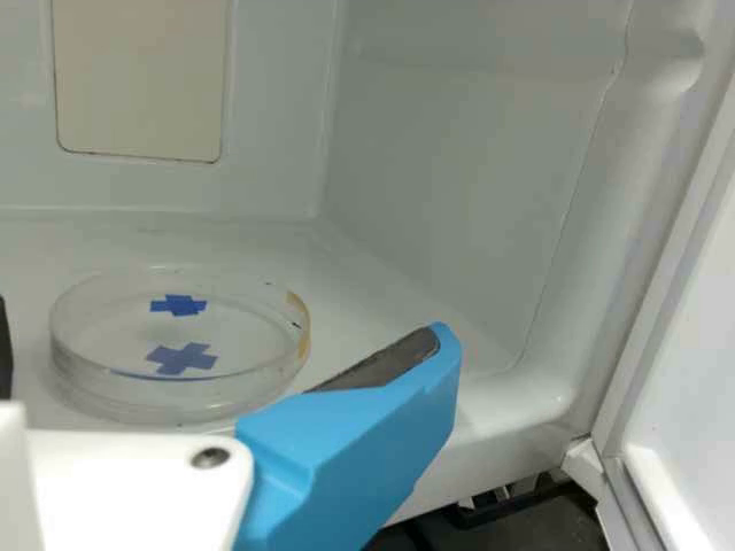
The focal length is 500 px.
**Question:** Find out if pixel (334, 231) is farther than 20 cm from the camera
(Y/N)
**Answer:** Y.

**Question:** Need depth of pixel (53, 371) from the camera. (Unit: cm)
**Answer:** 19.4 cm.

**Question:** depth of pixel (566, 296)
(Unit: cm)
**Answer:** 21.4 cm.

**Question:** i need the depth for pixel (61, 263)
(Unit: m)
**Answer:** 0.285 m.

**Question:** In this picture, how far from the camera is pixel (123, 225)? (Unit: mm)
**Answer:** 344 mm.

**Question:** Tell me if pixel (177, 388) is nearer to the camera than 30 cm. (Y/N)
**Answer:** Y.

